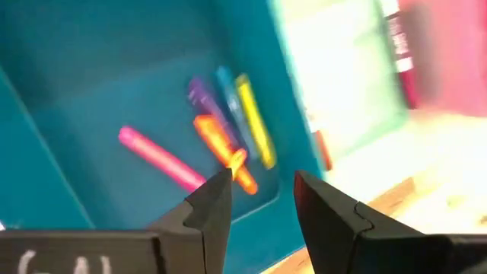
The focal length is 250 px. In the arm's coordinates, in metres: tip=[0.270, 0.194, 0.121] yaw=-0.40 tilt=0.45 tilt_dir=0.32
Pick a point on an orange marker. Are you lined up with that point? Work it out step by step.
Orange marker: at (208, 128)
Going straight down, the gripper lands at: (211, 152)
Error right in the picture ≈ -0.005 m
Error up in the picture ≈ 0.022 m
Picture right, in the arm's axes = (cos(yaw), sin(yaw)) = (cos(-0.40), sin(-0.40)) = (0.921, -0.389)
Picture up, in the arm's axes = (-sin(yaw), cos(yaw)) = (0.389, 0.921)
Move = error right · picture right + error up · picture up = -0.005 · (0.921, -0.389) + 0.022 · (0.389, 0.921) = (0.004, 0.022) m
New position = tip + move = (0.270, 0.194) + (0.004, 0.022) = (0.274, 0.216) m
Length of the move = √(0.004² + 0.022²) = 0.022 m
Lined up (within 0.02 m)? 0.022 ≥ 0.02, so no
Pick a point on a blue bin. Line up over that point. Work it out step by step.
Blue bin: at (102, 58)
Going straight down, the gripper lands at: (211, 152)
Error right in the picture ≈ -0.084 m
Error up in the picture ≈ 0.075 m
Picture right, in the arm's axes = (cos(yaw), sin(yaw)) = (cos(-0.40), sin(-0.40)) = (0.921, -0.389)
Picture up, in the arm's axes = (-sin(yaw), cos(yaw)) = (0.389, 0.921)
Move = error right · picture right + error up · picture up = -0.084 · (0.921, -0.389) + 0.075 · (0.389, 0.921) = (-0.048, 0.102) m
New position = tip + move = (0.270, 0.194) + (-0.048, 0.102) = (0.222, 0.296) m
Length of the move = √((-0.048)² + 0.102²) = 0.113 m
Lined up to begin with (within 0.02 m)? 0.113 ≥ 0.02, so no
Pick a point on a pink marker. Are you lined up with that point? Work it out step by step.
Pink marker: at (190, 180)
Going straight down, the gripper lands at: (211, 152)
Error right in the picture ≈ -0.020 m
Error up in the picture ≈ -0.022 m
Picture right, in the arm's axes = (cos(yaw), sin(yaw)) = (cos(-0.40), sin(-0.40)) = (0.921, -0.389)
Picture up, in the arm's axes = (-sin(yaw), cos(yaw)) = (0.389, 0.921)
Move = error right · picture right + error up · picture up = -0.020 · (0.921, -0.389) + (-0.022) · (0.389, 0.921) = (-0.027, -0.012) m
New position = tip + move = (0.270, 0.194) + (-0.027, -0.012) = (0.243, 0.182) m
Length of the move = √((-0.027)² + (-0.012)²) = 0.030 m
Lined up (within 0.02 m)? 0.030 ≥ 0.02, so no
